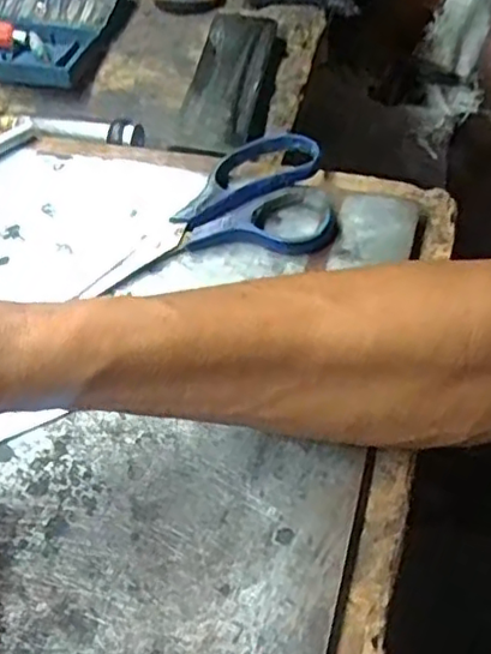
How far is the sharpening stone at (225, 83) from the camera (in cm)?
51.4
